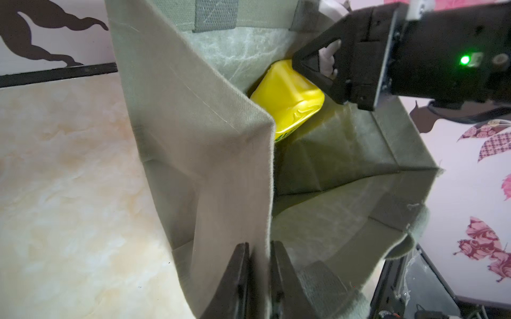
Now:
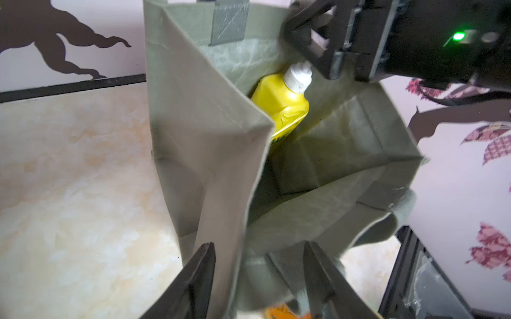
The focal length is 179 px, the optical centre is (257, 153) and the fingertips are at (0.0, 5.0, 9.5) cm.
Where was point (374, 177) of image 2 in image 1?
[385, 187]
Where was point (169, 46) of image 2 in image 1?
[139, 29]
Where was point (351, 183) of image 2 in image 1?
[360, 191]
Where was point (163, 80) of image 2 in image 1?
[139, 71]
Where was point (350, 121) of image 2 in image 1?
[356, 125]
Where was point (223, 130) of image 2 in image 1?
[212, 131]
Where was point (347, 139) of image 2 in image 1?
[352, 144]
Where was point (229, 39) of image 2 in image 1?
[217, 25]
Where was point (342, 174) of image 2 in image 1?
[347, 179]
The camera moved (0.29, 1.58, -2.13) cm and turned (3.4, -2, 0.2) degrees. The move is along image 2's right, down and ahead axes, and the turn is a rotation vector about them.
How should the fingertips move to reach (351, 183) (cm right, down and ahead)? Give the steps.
In image 1: (360, 191)
Lens distortion: small
Corrected for the turn = (360, 191) rotated by (-3.4, 2, -0.2) degrees = (370, 203)
Parallax in y = 203 - 183 = 20 px
Pixels from centre = 203 - 153 = 50 px
Depth = (focal length * move down - pixels from centre * move ahead) / parallax = (179 * 1.58 - 50 * (-2.13)) / 20 = (282.82 - (-106.5)) / 20 = 389.32 / 20 = 19.5 cm
Right of the camera ≈ 10.3 cm
Down from the camera ≈ 3.0 cm
Offset = (right, down, depth) - fingertips = (10.3, 3.0, 19.5) - (0.0, 5.0, 9.5) = (10.3, -2.0, 10.0) cm
Would the fingertips close on that exact spot? no
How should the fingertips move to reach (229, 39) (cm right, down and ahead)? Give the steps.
In image 1: (217, 25)
Lens distortion: small
Corrected for the turn = (217, 25) rotated by (-3.4, 2, -0.2) degrees = (225, 41)
Parallax in x = 225 - 229 = -4 px, too small to triangulate
Depth ≈ 17.1 cm
Right of the camera ≈ -2.7 cm
Down from the camera ≈ -10.3 cm
Offset = (right, down, depth) - fingertips = (-2.7, -10.3, 17.1) - (0.0, 5.0, 9.5) = (-2.7, -15.3, 7.6) cm
Would the fingertips close on that exact spot? no
